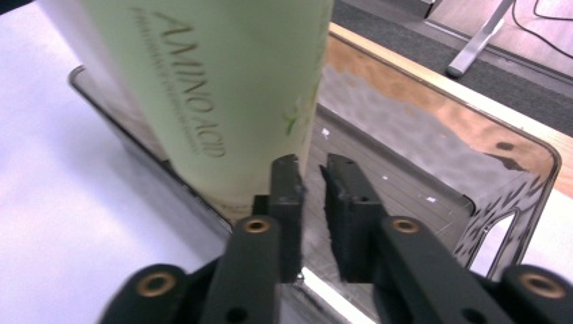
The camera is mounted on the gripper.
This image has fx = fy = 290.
(1) how far away is point <122, 250> from the camera in this shot
Measure in cm.
Solution: Roughly 20.4 centimetres from the viewpoint.
(2) Distance of point <41, 149> from the lens, in cm?
Solution: 24.7 centimetres, roughly.
(3) Between point <420, 159> and point <146, 257>, which is further from where the shot was taken?
Solution: Farther: point <420, 159>
(4) Depth estimate for point <131, 234>, please. Measure in cm.
Solution: About 21.0 centimetres from the camera.
(5) How far is point <389, 192> from me, looking through this camera, in cm?
Solution: Maybe 23.1 centimetres.
(6) I want to know how far point <462, 281> is from the camera. Measure in cm.
Solution: It's roughly 5.4 centimetres from the lens.
